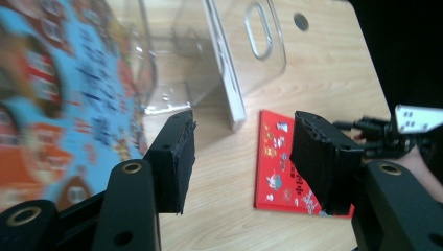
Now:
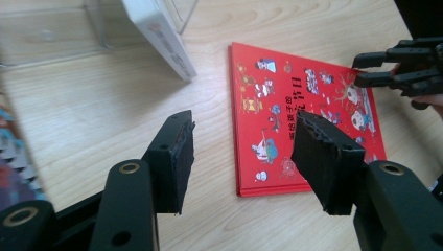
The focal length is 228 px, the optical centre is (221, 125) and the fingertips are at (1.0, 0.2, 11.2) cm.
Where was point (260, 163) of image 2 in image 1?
[270, 189]
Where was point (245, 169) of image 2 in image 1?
[260, 191]
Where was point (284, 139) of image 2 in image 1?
[287, 176]
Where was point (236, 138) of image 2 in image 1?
[257, 171]
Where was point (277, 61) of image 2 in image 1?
[289, 124]
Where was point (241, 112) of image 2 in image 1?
[263, 155]
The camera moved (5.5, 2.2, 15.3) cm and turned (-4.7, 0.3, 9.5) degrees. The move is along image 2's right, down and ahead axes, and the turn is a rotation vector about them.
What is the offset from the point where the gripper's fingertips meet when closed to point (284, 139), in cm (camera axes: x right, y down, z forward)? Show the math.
Same point in image 1: (287, 176)
Lens distortion: small
Without the rotation = (287, 176) rotated by (4.7, -0.3, -9.5) degrees = (291, 145)
Shift in x = 291 - 284 = 7 px, too small to triangulate
Estimated depth ~ 26.4 cm
Right of the camera = (x - centre x) * depth / focal length = (284 - 221) * 26.4 / 228 = 7.3 cm
Down from the camera = (y - centre y) * depth / focal length = (139 - 125) * 26.4 / 228 = 1.6 cm
Offset = (right, down, depth) - fingertips = (7.3, 1.6, 26.4) - (1.0, 0.2, 11.2) = (6.3, 1.4, 15.2) cm
Between the fingers? no
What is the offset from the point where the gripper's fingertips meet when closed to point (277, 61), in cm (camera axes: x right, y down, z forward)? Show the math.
Same point in image 1: (289, 124)
Lens distortion: small
Without the rotation = (289, 124) rotated by (4.7, -0.3, -9.5) degrees = (285, 94)
Shift in y = 94 - 61 = 33 px
Pixels from centre = 94 - 125 = -31 px
Depth = (focal length * move down - pixels from centre * move ahead) / shift = (228 * 2.2 - (-31) * 15.3) / 33 = (501.6 - (-474.3)) / 33 = 975.9 / 33 = 29.6 cm
Right of the camera = (x - centre x) * depth / focal length = (277 - 221) * 29.6 / 228 = 7.3 cm
Down from the camera = (y - centre y) * depth / focal length = (61 - 125) * 29.6 / 228 = -8.3 cm
Offset = (right, down, depth) - fingertips = (7.3, -8.3, 29.6) - (1.0, 0.2, 11.2) = (6.3, -8.5, 18.4) cm
Between the fingers? no
